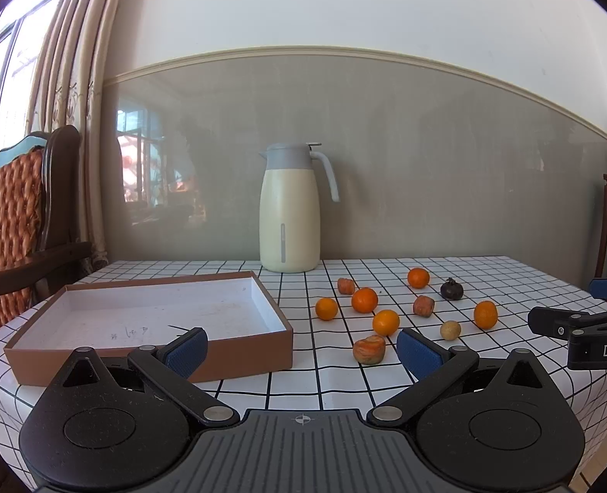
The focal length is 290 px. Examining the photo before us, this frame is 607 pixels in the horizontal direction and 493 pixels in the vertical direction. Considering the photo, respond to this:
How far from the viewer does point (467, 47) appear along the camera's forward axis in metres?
0.667

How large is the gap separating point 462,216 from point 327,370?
2.241ft

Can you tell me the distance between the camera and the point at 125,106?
2.184 feet

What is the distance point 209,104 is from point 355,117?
0.389m

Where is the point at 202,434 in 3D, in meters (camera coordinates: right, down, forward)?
(-0.022, 0.040, 0.050)

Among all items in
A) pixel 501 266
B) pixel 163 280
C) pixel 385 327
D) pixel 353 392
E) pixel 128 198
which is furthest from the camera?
pixel 128 198

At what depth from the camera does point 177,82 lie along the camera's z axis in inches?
26.08

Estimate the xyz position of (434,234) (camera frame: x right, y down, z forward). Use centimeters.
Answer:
(36.9, -3.6, 76.1)

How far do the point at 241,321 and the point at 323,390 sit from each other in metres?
0.181

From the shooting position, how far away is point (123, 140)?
685 millimetres

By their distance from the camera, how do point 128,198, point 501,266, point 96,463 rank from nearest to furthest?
point 96,463 → point 501,266 → point 128,198

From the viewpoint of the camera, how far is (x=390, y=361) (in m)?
0.294

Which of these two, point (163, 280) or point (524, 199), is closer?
point (163, 280)

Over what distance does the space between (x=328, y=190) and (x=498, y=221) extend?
0.556 m

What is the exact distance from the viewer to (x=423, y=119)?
2.299ft

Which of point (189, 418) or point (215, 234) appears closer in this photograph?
point (189, 418)

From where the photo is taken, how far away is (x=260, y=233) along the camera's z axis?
63.4 centimetres

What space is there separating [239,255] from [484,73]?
0.974m

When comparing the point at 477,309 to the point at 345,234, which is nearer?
the point at 477,309

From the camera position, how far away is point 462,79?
67.5 centimetres

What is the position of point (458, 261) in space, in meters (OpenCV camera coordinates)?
(0.417, 0.036, 0.699)

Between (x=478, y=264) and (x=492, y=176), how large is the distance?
292 mm

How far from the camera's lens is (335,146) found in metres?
0.713
